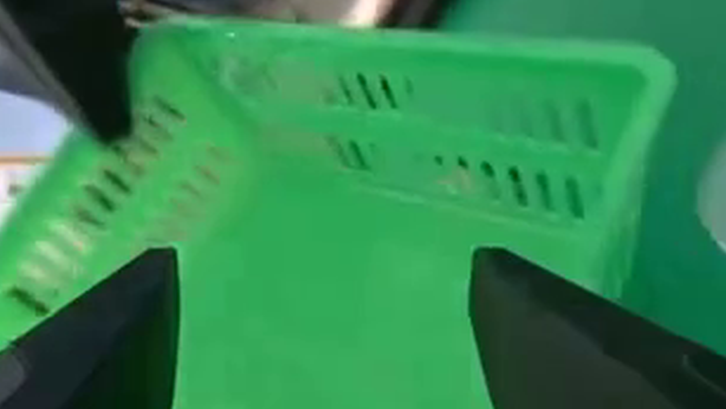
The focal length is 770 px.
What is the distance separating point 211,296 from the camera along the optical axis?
0.24m

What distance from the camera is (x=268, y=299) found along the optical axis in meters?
0.24

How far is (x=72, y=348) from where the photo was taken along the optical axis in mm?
71

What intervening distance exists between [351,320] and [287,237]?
37 millimetres

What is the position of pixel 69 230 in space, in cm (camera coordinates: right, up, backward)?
(-8.7, -0.8, -21.9)

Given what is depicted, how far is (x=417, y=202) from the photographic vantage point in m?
0.23

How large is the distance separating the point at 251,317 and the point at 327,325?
2.5 cm

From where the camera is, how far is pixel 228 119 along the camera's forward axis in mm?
248

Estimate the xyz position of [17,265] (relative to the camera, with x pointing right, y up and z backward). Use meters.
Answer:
(-0.099, -0.018, -0.212)

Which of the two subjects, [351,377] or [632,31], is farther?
[632,31]

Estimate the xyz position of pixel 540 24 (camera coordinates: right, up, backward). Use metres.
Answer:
(0.107, 0.111, -0.478)

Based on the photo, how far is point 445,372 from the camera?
0.21m

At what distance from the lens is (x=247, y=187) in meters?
0.26

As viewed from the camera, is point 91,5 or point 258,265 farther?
point 258,265

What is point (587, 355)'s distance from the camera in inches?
3.19

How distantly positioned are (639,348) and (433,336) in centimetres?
14.0

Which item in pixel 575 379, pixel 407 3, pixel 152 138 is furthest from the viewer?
pixel 407 3

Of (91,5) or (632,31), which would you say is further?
(632,31)

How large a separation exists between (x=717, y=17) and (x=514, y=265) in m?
0.30

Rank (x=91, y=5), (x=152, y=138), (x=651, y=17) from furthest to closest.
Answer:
(x=651, y=17), (x=152, y=138), (x=91, y=5)

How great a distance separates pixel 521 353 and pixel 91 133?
15.4 centimetres

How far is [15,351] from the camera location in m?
0.07

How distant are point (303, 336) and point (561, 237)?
7.9 centimetres
